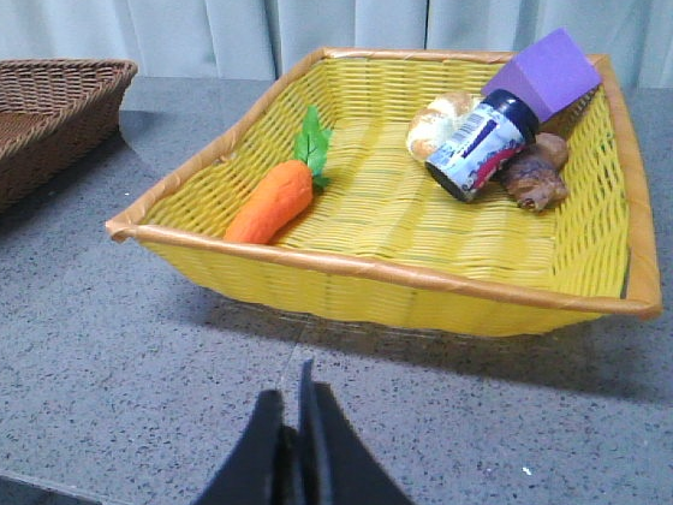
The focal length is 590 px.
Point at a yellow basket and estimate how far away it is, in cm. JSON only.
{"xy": [386, 249], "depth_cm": 42.8}
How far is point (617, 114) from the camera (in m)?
0.430
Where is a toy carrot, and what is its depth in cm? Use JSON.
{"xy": [281, 195], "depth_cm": 44.3}
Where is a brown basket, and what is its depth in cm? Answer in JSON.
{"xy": [19, 110], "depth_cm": 72.4}
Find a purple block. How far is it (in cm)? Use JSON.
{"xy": [548, 75], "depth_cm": 49.3}
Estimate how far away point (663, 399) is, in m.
0.310
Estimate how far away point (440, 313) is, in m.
0.315
